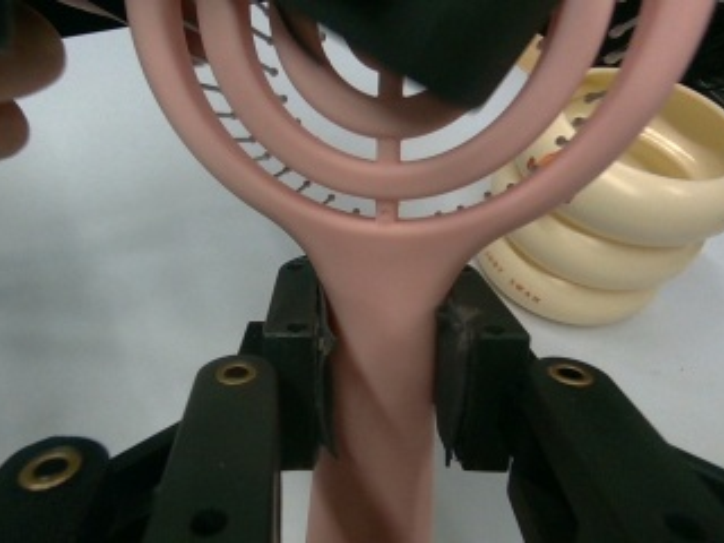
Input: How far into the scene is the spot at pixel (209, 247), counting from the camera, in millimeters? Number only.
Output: 273
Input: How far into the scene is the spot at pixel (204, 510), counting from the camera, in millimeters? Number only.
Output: 46
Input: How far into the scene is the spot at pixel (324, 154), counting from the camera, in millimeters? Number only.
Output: 67
